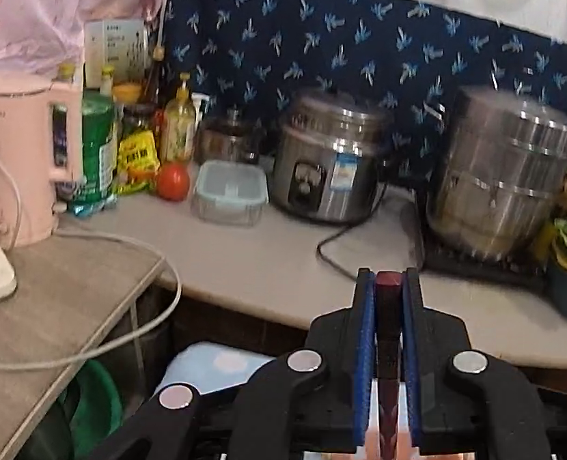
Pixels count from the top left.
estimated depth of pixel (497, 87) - 92.6 cm
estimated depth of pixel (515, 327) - 65.8 cm
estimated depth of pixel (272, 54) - 105.2 cm
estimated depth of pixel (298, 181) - 85.4 cm
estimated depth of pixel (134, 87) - 99.5 cm
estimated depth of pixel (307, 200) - 86.3 cm
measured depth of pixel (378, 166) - 87.6 cm
